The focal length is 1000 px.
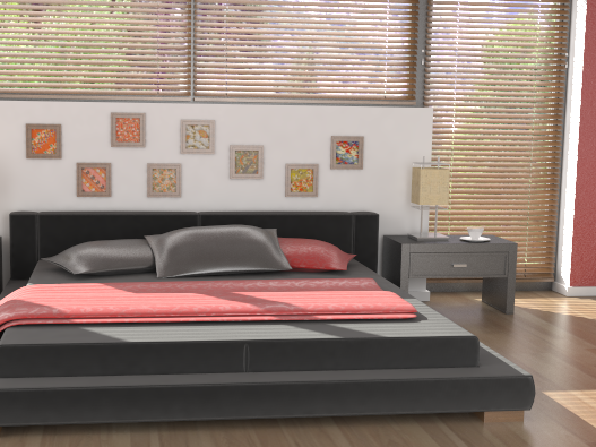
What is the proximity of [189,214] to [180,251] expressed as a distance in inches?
24.8

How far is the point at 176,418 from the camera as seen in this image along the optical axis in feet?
11.8

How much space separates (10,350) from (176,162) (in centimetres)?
248

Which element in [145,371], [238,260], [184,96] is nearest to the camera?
[145,371]

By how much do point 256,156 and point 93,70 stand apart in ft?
3.73

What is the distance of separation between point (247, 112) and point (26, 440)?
293cm

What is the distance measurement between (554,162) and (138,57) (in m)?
2.80

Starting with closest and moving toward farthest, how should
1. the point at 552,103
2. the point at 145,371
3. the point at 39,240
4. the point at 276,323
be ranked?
the point at 145,371, the point at 276,323, the point at 39,240, the point at 552,103

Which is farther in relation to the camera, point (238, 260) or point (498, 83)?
point (498, 83)

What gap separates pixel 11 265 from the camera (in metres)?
5.65

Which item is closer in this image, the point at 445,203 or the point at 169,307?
the point at 169,307

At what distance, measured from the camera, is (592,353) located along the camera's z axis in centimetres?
502

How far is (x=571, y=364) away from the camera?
4.78 meters

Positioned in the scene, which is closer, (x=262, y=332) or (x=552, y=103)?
(x=262, y=332)

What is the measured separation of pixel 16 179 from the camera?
5.78m

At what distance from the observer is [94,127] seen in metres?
5.83

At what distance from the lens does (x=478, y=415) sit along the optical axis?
3902mm

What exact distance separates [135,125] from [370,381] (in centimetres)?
273

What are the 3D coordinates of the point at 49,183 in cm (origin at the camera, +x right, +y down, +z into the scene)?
(-145, -23, 582)

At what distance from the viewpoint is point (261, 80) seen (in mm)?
6312

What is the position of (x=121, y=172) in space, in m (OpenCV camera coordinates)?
(-1.04, -0.30, 5.89)

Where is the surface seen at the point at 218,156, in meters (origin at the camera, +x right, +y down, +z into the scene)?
(-0.47, -0.40, 5.98)

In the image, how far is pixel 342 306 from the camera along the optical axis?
4.24 metres
